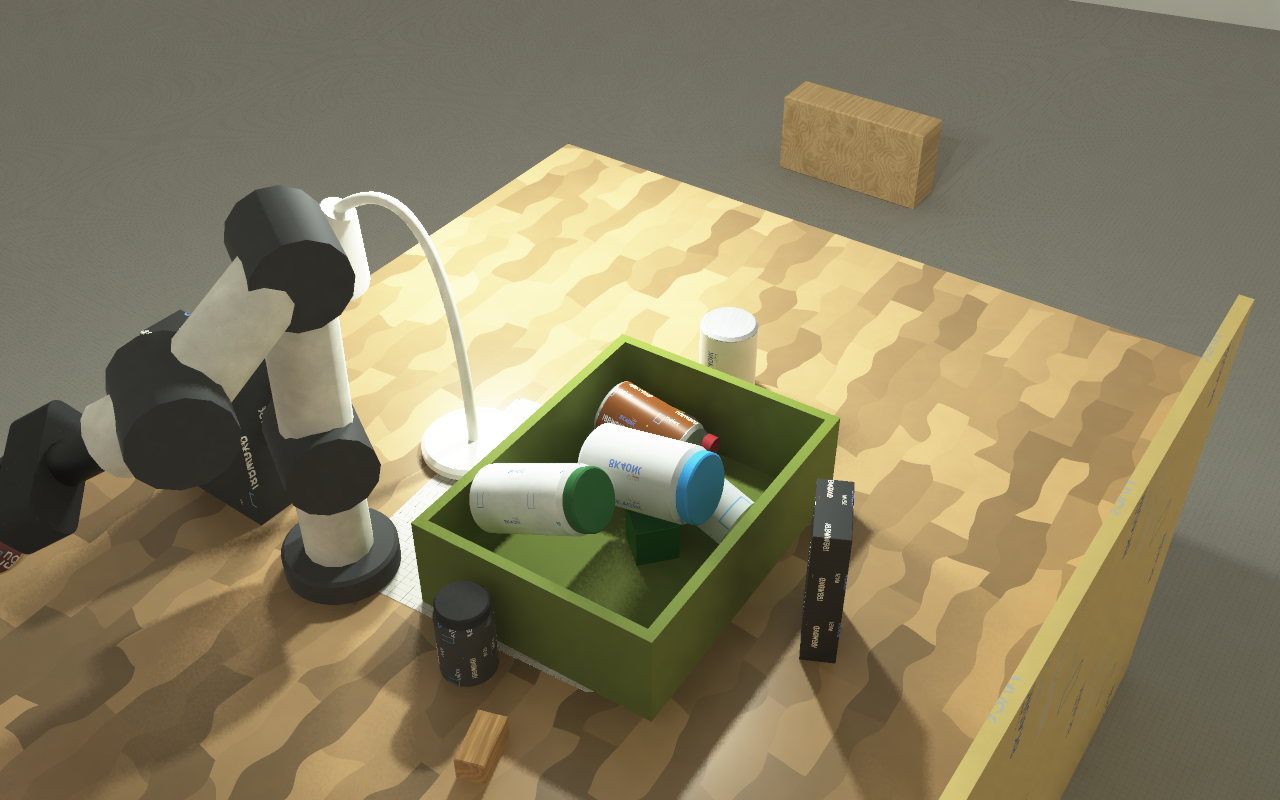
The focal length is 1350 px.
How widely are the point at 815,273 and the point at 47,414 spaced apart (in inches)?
43.94

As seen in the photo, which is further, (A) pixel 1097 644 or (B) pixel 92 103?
(B) pixel 92 103

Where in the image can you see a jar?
(657, 473)

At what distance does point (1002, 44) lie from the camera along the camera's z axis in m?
4.120

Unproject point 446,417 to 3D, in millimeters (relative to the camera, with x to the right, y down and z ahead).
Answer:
(-245, 22, 1708)

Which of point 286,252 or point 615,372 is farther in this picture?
point 615,372

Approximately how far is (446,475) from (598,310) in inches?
15.73

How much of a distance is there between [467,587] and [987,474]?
671 mm

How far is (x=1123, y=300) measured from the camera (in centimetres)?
305.8

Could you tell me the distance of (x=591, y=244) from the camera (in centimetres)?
205.7

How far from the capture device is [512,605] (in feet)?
4.560

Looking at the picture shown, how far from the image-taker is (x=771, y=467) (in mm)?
1636

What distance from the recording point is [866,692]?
139.1cm

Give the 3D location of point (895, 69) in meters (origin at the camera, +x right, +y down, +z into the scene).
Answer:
(0.755, -0.976, 3.986)

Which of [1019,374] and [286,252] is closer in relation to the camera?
[286,252]

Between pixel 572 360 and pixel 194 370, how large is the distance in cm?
71.6

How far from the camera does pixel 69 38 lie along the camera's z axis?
416.2 cm

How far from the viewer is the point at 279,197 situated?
1.269 meters
